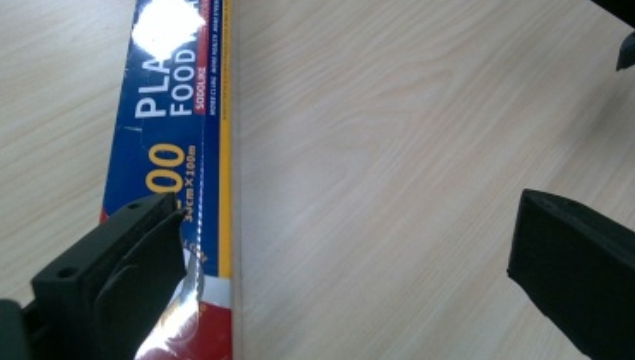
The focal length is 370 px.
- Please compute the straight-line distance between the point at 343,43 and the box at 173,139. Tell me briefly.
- ~167 mm
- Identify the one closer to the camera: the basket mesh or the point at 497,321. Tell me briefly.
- I'd need a view that shows the basket mesh, and this one doesn't.
